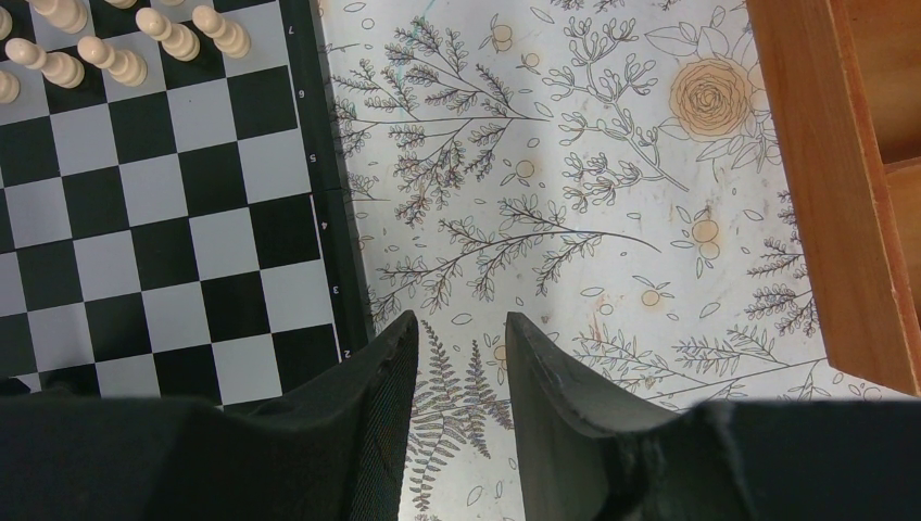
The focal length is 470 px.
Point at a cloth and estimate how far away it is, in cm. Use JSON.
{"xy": [566, 217], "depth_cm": 23.6}
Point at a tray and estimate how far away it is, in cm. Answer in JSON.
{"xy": [825, 195], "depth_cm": 20.4}
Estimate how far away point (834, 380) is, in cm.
22.8
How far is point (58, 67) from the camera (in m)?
0.225
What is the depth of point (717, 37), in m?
0.229
